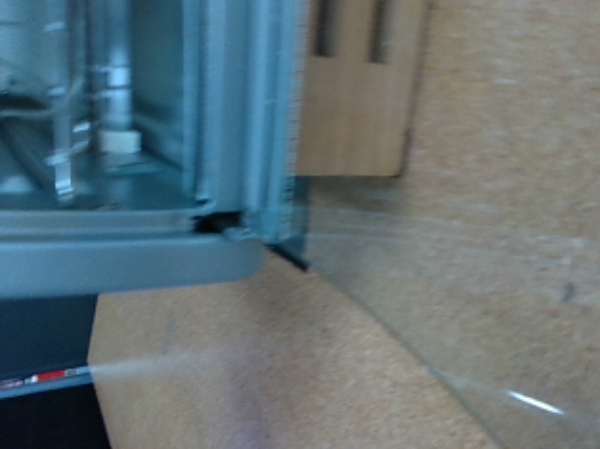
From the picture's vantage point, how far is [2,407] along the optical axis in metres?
0.731

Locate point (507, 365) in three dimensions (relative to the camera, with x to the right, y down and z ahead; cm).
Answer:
(7.4, 5.0, 20.7)

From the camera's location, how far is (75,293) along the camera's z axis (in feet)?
0.610

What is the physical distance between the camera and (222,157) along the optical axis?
204 mm

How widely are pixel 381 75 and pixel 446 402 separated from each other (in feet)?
0.432

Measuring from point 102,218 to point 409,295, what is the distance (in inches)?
5.07

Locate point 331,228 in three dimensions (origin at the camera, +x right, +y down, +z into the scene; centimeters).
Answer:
(1.6, 0.2, 29.2)

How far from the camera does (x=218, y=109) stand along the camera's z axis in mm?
199

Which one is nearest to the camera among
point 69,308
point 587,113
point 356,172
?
point 587,113

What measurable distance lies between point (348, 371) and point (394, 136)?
123 mm

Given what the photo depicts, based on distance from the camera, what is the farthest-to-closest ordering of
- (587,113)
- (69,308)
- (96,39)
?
(69,308) → (96,39) → (587,113)

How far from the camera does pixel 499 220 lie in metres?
0.204

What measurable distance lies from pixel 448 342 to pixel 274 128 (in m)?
0.109

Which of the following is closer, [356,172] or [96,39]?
[356,172]

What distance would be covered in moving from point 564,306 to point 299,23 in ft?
0.406

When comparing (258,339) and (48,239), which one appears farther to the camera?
(258,339)

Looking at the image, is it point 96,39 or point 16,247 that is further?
point 96,39

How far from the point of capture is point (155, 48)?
0.285 meters

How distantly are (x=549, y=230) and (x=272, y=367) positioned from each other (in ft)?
0.702

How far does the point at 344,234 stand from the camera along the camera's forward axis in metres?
0.283

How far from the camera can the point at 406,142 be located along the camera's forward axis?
23.9 centimetres

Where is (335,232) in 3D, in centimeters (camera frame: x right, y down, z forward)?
(1.8, 0.4, 29.0)

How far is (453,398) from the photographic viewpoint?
232mm
